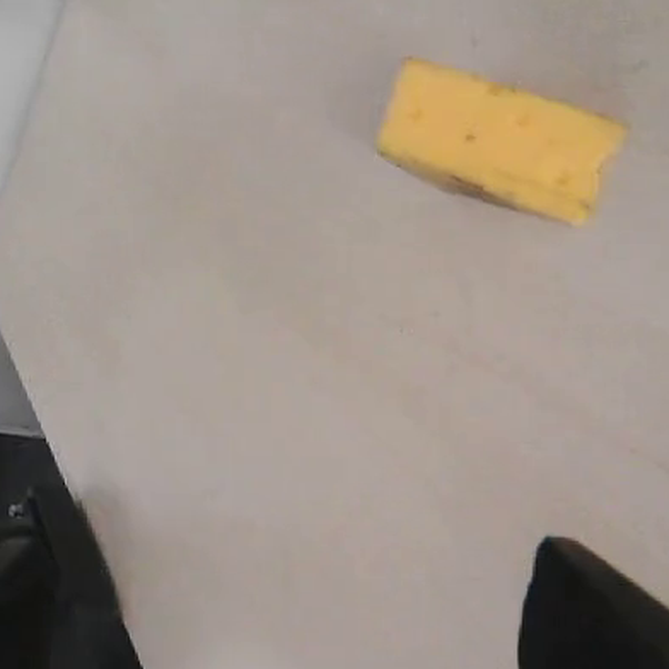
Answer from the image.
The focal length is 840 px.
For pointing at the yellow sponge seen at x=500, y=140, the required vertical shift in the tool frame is up.
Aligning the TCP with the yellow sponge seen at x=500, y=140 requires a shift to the right.
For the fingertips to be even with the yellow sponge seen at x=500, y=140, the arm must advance 17.3 centimeters.
